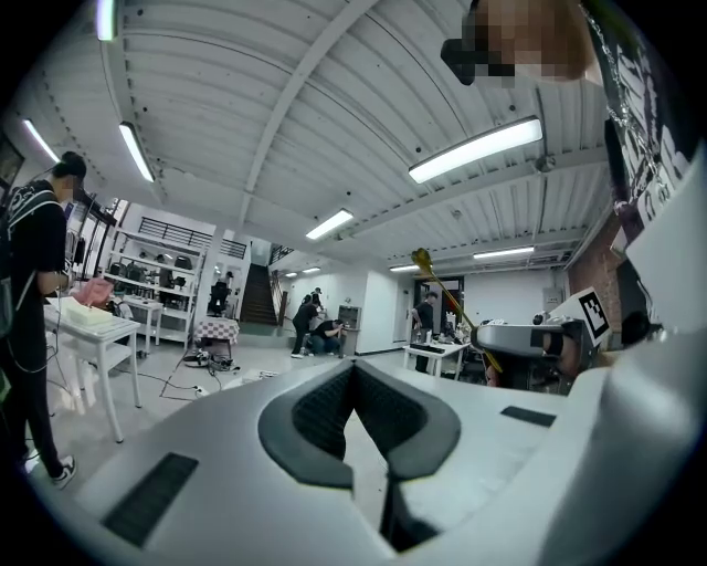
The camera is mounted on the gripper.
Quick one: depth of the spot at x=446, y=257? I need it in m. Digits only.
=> 3.65
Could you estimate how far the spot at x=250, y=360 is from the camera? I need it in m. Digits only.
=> 2.58
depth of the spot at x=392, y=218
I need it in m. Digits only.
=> 2.50
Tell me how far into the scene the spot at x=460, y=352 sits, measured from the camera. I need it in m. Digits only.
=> 2.51
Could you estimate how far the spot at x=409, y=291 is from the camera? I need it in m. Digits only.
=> 5.80
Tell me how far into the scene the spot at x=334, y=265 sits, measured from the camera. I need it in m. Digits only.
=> 5.57
